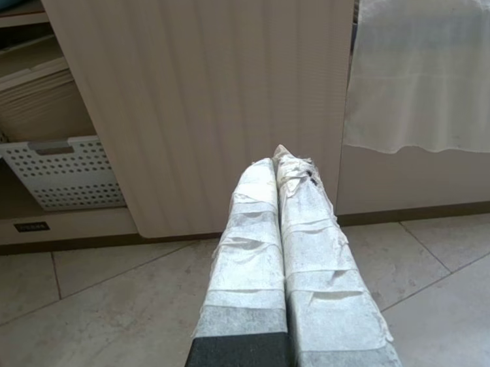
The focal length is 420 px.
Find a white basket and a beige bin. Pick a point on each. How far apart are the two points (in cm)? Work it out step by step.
White basket: at (61, 168), depth: about 83.7 cm
Beige bin: at (23, 87), depth: about 73.1 cm
Gap across the image: about 13.8 cm
Depth gap = 83.7 - 73.1 = 10.6 cm
Straight-line distance = sqrt(gap across the image^2 + depth gap^2) = sqrt(13.8^2 + 10.6^2) = 17.4 cm
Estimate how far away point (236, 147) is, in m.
0.72
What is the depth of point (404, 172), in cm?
79.4
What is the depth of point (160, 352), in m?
0.76
